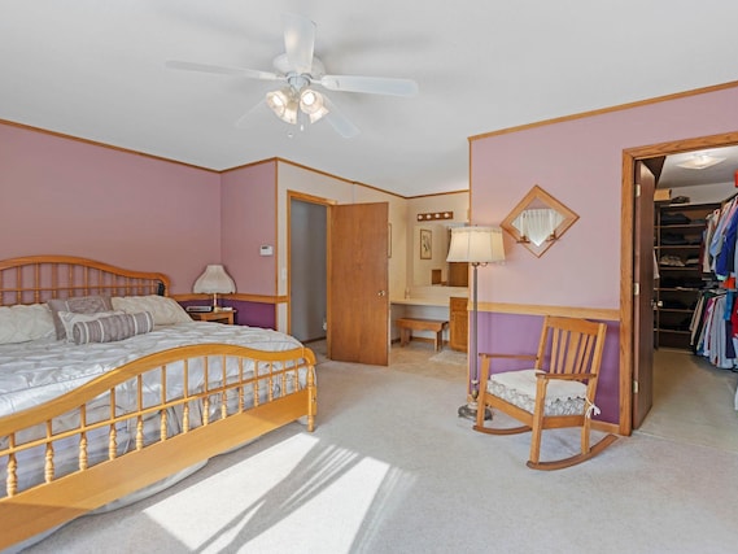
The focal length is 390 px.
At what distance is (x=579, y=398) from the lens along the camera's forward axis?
246 centimetres

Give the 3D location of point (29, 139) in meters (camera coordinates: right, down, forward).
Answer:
(-2.85, -1.15, 3.24)

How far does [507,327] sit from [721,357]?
3.04m

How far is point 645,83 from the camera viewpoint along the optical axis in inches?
98.8

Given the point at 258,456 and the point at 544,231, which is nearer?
the point at 258,456

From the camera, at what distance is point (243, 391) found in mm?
2439

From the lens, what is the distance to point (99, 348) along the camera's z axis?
2505mm

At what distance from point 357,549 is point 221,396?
116 cm

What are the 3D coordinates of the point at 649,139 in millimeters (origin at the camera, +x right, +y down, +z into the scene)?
(1959, -963, 2771)

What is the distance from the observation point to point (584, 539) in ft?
5.69

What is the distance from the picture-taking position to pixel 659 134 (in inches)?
108

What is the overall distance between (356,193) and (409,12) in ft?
11.8

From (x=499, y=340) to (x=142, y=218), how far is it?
372 centimetres

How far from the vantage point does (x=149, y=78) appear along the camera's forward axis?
2428mm

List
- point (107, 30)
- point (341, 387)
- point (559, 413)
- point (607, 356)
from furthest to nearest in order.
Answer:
point (341, 387) > point (607, 356) > point (559, 413) > point (107, 30)

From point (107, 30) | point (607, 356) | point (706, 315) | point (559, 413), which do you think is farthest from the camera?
point (706, 315)

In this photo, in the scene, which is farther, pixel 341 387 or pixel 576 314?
pixel 341 387

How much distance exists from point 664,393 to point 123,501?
4.34 meters

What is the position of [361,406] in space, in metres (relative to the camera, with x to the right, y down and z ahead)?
(-0.07, 1.10, 3.32)

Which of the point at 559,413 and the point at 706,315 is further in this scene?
the point at 706,315

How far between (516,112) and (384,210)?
1931 mm

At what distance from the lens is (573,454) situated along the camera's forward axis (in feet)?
8.22

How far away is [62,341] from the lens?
276 centimetres
